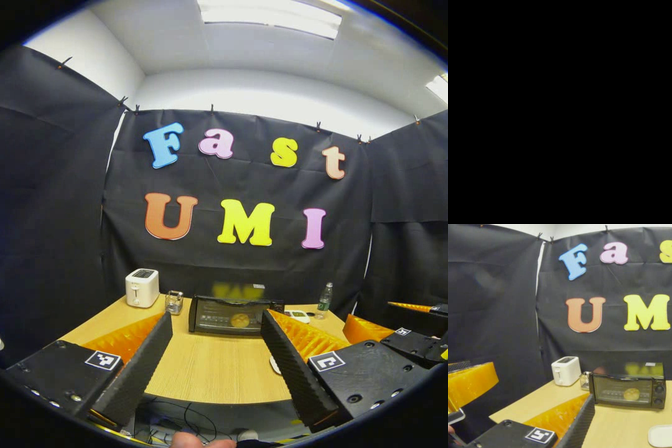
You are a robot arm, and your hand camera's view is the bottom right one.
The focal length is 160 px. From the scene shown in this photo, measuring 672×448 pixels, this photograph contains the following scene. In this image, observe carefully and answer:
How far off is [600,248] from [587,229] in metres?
0.335

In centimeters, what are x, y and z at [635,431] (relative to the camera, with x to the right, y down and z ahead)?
(23.8, 42.3, 45.6)

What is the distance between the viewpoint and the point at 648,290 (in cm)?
101.2

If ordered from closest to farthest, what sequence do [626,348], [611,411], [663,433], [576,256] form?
[663,433] → [611,411] → [626,348] → [576,256]

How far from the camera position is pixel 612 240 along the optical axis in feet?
3.658

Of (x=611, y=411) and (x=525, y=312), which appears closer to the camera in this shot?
(x=611, y=411)

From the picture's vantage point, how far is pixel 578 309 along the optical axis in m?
1.238

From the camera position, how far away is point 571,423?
0.331ft

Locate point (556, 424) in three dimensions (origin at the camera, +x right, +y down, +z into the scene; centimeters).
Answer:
(-1.0, 7.1, 10.0)

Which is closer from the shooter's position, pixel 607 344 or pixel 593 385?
pixel 593 385

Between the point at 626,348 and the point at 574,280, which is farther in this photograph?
the point at 574,280

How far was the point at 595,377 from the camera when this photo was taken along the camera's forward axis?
2.231 feet

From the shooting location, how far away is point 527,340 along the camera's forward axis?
129.7 cm

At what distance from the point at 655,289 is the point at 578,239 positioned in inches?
35.01

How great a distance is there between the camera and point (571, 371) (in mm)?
992

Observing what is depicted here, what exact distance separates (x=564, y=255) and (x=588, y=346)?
0.904m

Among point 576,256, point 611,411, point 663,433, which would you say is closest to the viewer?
point 663,433

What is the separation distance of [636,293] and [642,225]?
800mm

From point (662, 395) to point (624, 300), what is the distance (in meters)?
0.859

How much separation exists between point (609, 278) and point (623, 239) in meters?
0.444

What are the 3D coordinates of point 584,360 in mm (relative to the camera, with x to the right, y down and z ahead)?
(186, 215, 1222)

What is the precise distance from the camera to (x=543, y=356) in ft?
4.597

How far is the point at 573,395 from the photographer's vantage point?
0.859 meters
